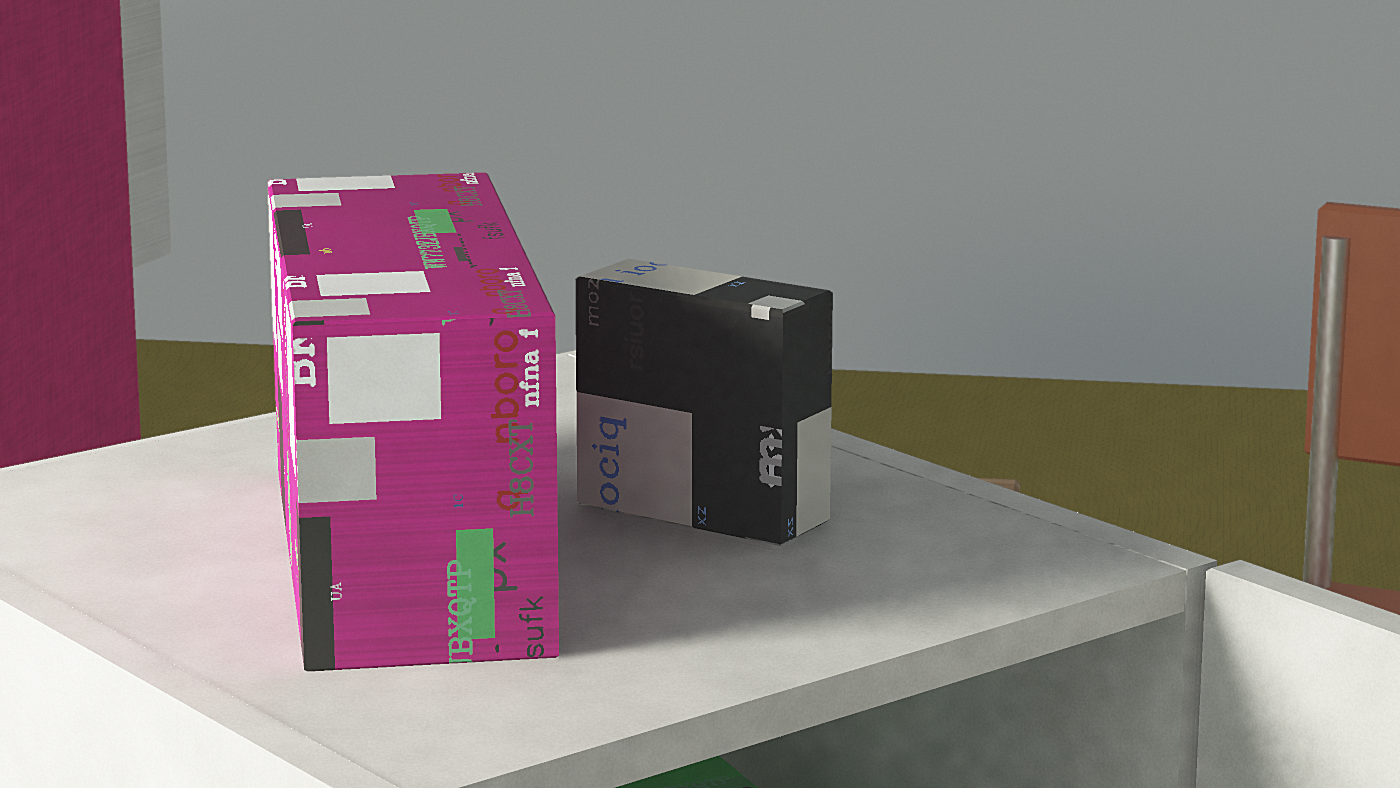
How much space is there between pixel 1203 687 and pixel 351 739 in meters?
0.267

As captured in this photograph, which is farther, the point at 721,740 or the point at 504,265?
the point at 504,265

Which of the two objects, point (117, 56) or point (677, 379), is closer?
point (677, 379)

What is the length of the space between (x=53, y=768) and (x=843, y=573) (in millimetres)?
226

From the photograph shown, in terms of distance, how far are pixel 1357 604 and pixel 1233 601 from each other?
0.038 meters

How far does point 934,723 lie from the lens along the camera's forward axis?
1.025 meters

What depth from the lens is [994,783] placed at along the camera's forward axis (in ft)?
3.305

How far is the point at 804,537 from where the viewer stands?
95.4cm

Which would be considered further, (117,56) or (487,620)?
(117,56)

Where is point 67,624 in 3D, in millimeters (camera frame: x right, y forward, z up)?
(-171, 880, -62)

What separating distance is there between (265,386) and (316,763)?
4895mm

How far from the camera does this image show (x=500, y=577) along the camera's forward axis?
0.849 m

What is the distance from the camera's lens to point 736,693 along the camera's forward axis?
2.735ft

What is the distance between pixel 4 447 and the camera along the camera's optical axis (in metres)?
2.427

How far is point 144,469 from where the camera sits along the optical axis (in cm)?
101.6

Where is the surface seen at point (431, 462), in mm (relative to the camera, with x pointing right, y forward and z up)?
(-69, 837, -18)

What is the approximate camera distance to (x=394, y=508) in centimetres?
83.9
